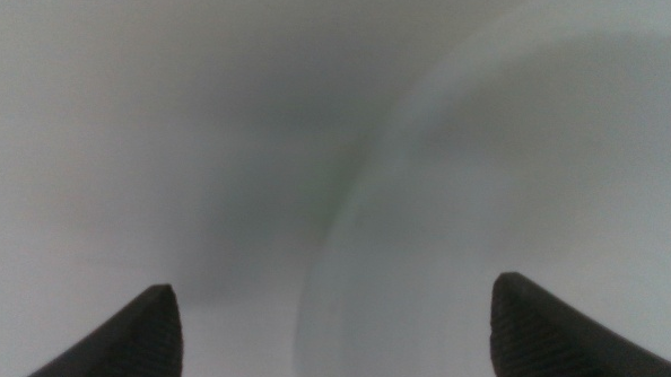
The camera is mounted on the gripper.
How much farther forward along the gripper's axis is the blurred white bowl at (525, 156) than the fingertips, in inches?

1.4 inches.

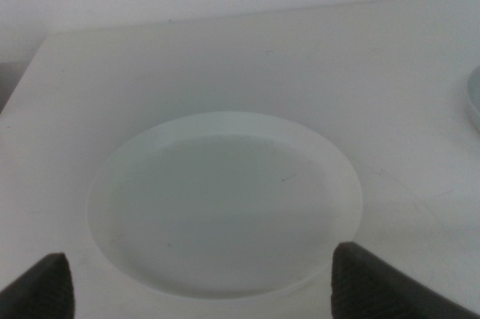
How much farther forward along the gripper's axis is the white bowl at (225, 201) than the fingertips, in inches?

7.0 inches.

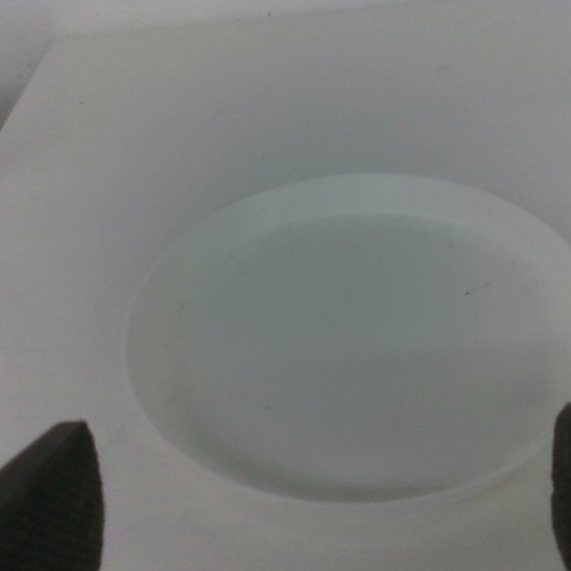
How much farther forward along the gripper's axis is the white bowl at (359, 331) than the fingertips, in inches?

7.0 inches.

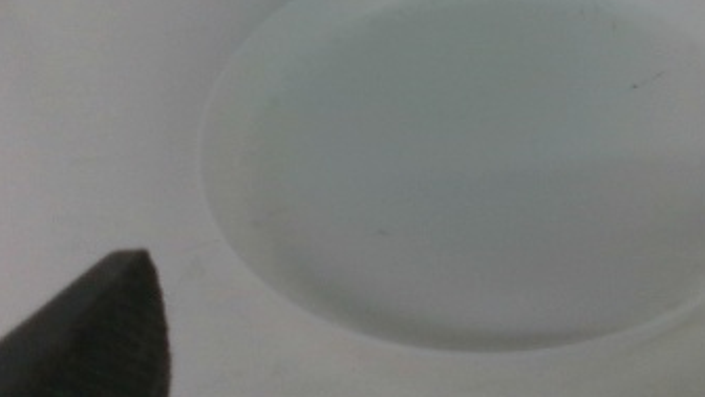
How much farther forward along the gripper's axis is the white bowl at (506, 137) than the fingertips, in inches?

7.0 inches.

